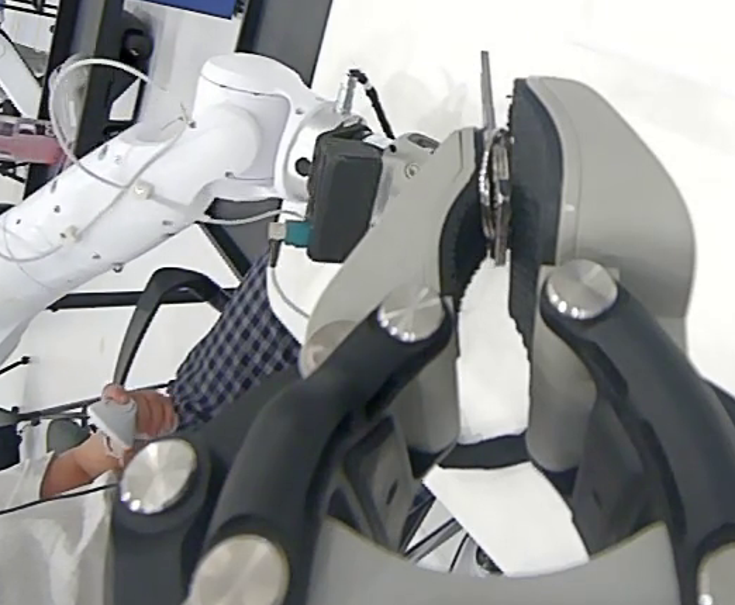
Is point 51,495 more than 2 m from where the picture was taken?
no
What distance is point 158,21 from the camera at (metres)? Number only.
3.35
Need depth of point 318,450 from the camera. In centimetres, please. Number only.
8
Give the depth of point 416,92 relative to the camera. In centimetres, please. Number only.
60
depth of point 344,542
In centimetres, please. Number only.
7
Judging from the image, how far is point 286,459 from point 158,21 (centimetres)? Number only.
371
